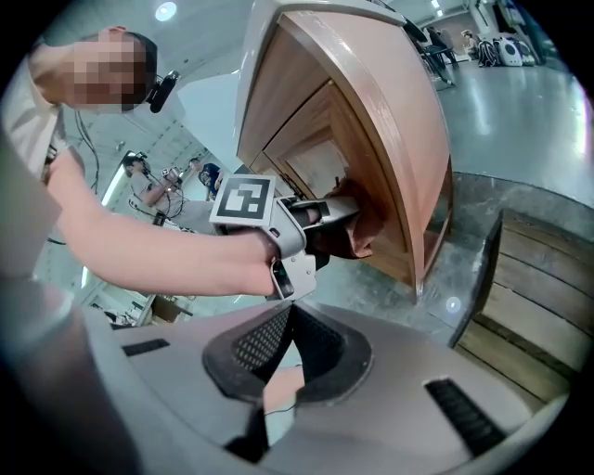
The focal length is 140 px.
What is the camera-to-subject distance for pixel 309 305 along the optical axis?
3.71 inches

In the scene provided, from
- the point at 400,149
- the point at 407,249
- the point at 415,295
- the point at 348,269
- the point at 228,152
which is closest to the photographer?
the point at 400,149

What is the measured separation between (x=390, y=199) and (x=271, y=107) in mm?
204

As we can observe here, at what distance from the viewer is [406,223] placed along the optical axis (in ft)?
0.529

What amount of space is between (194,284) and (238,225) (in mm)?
73

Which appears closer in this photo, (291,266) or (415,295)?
(291,266)

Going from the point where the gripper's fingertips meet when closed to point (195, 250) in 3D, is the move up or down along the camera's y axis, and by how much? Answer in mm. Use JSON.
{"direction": "up", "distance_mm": 38}

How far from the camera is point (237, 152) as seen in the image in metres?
0.476

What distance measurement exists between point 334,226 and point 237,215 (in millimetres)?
118

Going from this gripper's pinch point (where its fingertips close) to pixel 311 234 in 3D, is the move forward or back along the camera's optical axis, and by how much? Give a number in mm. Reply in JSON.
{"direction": "forward", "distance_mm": 67}

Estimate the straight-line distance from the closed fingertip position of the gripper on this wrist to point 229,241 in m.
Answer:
0.079

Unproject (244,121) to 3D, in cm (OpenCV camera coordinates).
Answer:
(-10.6, -23.8, 23.4)

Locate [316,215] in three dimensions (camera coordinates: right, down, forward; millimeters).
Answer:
(25, -23, 165)

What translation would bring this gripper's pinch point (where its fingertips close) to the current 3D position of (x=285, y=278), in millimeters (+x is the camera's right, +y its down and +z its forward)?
(-4, -5, 42)

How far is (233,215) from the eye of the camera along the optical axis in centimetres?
13.3

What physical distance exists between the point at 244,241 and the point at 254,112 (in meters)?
0.223

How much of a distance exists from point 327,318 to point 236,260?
9.8 centimetres

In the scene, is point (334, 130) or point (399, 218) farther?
point (399, 218)

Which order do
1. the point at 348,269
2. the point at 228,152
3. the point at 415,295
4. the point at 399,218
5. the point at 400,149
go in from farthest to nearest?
the point at 228,152 > the point at 348,269 > the point at 415,295 > the point at 399,218 > the point at 400,149

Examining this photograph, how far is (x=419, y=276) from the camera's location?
0.280 meters

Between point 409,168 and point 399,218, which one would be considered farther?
point 399,218

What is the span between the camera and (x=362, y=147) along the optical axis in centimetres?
12.1

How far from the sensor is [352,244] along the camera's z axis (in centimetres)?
17.9

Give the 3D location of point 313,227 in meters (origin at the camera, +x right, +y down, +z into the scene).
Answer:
(0.021, -0.009, 0.164)

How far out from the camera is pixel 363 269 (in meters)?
0.655

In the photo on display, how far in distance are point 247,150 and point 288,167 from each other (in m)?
0.183

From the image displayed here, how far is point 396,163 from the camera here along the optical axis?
117 millimetres
